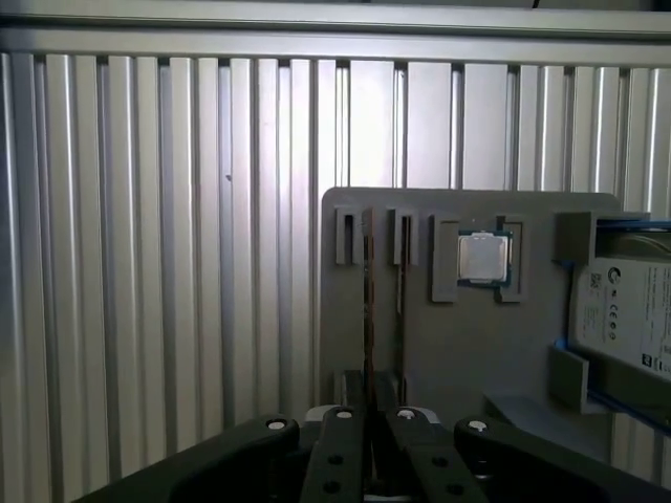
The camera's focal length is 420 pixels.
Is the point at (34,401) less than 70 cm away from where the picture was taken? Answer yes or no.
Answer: yes
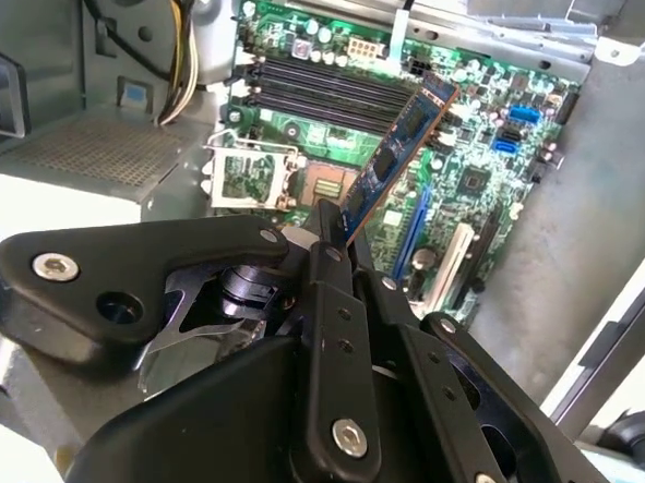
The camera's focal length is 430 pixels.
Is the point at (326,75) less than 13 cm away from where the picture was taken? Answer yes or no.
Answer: no
